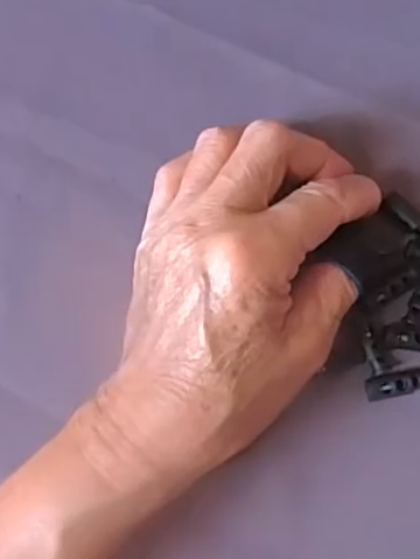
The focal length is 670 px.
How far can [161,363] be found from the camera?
231 millimetres

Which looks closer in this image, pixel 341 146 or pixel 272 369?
pixel 272 369

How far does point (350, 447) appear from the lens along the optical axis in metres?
0.271

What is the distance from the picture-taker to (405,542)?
0.268 m

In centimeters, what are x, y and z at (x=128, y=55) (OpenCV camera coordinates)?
(-3.5, -9.7, 29.2)

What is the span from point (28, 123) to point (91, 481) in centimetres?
15.7

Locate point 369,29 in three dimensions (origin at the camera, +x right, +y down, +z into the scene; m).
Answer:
(0.067, -0.105, 0.286)

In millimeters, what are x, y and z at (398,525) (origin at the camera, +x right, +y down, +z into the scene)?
(75, 98, 268)

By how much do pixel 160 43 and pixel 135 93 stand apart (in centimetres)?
2.5

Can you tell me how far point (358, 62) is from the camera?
286 mm

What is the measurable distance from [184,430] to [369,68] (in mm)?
169

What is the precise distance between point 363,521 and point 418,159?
0.149 meters

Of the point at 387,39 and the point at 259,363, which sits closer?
the point at 259,363

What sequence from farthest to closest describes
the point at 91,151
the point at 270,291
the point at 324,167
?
the point at 91,151 > the point at 324,167 > the point at 270,291

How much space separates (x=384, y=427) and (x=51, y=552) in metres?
0.135

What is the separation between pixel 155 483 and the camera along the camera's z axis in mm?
230

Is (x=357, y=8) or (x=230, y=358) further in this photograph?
(x=357, y=8)

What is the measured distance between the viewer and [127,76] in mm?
291

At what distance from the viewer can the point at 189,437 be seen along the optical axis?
8.92 inches

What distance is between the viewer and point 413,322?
0.270 m

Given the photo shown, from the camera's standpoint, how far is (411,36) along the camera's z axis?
0.285 meters

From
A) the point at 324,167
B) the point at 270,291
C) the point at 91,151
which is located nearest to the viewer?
the point at 270,291

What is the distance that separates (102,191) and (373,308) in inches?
4.84
